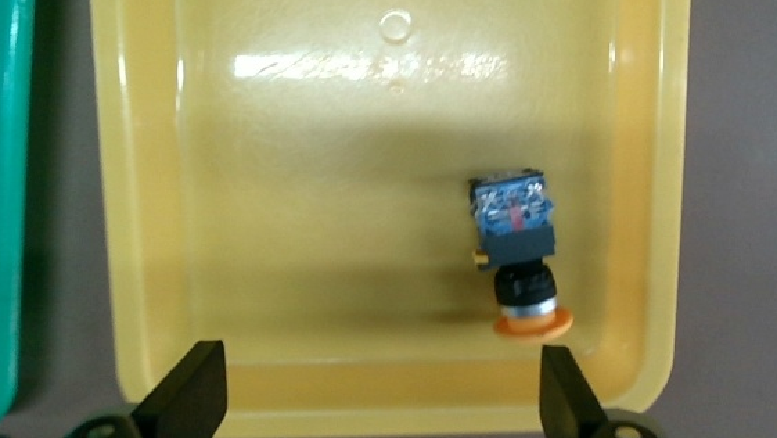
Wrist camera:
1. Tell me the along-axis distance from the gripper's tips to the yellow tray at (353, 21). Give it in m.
0.113 metres
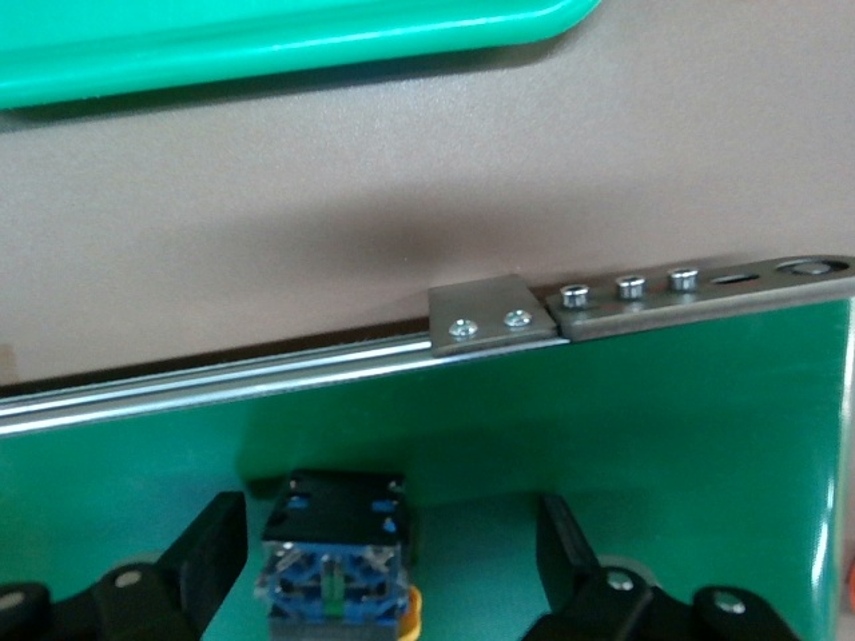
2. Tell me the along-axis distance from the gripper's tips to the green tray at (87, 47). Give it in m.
0.021 metres
